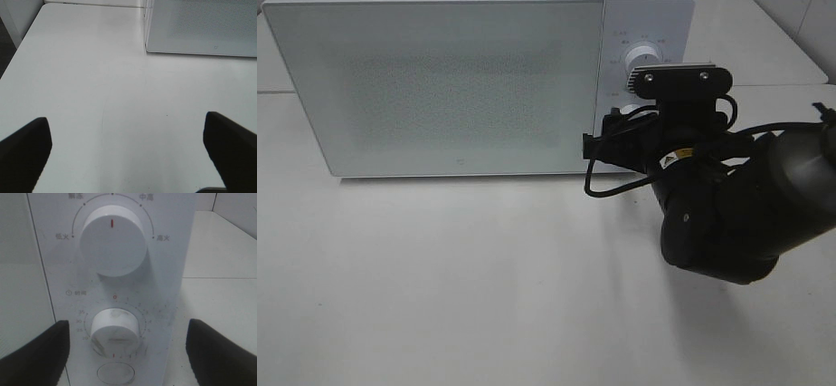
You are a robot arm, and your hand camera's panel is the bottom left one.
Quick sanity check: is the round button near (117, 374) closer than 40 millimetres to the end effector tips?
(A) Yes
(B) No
B
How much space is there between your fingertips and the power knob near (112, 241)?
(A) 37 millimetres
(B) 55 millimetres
B
